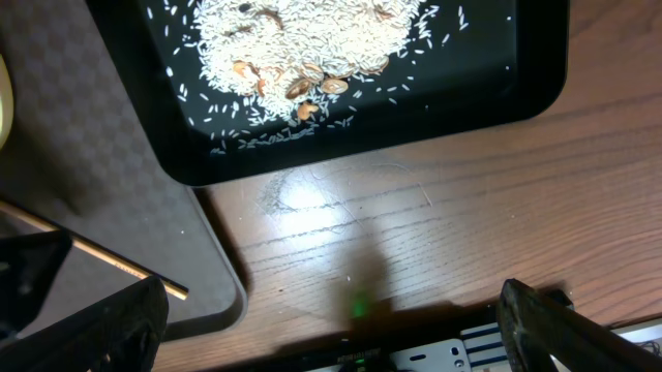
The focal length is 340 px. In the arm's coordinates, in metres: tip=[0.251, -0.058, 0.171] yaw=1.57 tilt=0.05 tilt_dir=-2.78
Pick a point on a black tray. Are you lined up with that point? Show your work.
Black tray: pixel (488, 82)
Going straight down, the gripper lands at: (333, 152)
Offset right in the picture ≈ 0.112 m
Offset up in the picture ≈ 0.046 m
Picture right, in the arm's axes = (cos(yaw), sin(yaw)) = (cos(1.57), sin(1.57)) = (0.001, 1.000)
Picture up, in the arm's axes = (-sin(yaw), cos(yaw)) = (-1.000, 0.001)
Move = offset right · picture right + offset up · picture up = 0.112 · (0.001, 1.000) + 0.046 · (-1.000, 0.001) = (-0.046, 0.112) m
Target = tip + move = (0.251, -0.058) + (-0.046, 0.112) = (0.205, 0.054) m
Length of the move = √((-0.046)² + 0.112²) = 0.121 m
Lined up (within 0.02 m)? 0.121 ≥ 0.02, so no
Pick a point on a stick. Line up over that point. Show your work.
Stick: pixel (37, 222)
Going straight down, the gripper lands at: (333, 152)
Offset right in the picture ≈ -0.271 m
Offset up in the picture ≈ -0.079 m
Picture right, in the arm's axes = (cos(yaw), sin(yaw)) = (cos(1.57), sin(1.57)) = (0.001, 1.000)
Picture up, in the arm's axes = (-sin(yaw), cos(yaw)) = (-1.000, 0.001)
Move = offset right · picture right + offset up · picture up = -0.271 · (0.001, 1.000) + (-0.079) · (-1.000, 0.001) = (0.079, -0.271) m
Target = tip + move = (0.251, -0.058) + (0.079, -0.271) = (0.330, -0.329) m
Length of the move = √(0.079² + (-0.271)²) = 0.282 m
Already lined up (within 0.02 m)? 0.282 ≥ 0.02, so no
